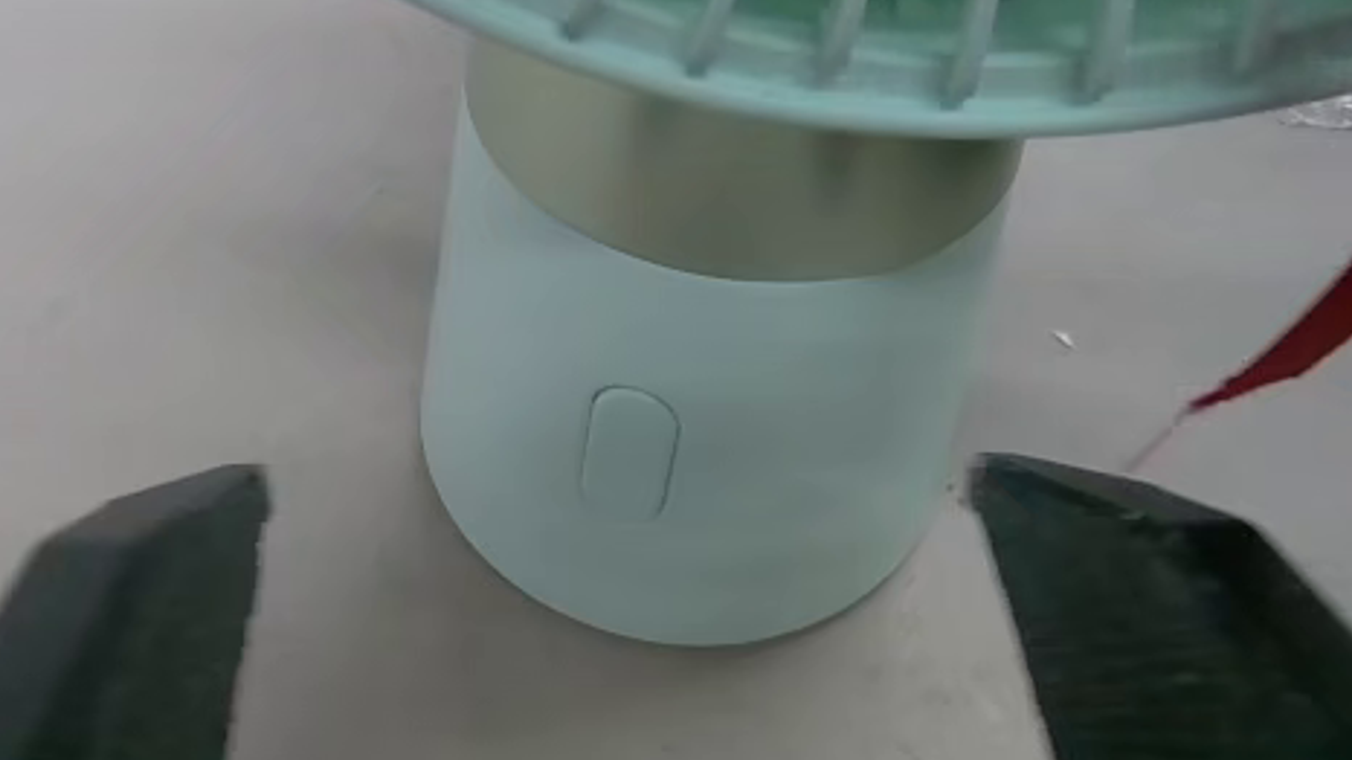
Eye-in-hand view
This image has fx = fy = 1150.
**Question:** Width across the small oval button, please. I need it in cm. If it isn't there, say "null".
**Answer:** 1.1 centimetres

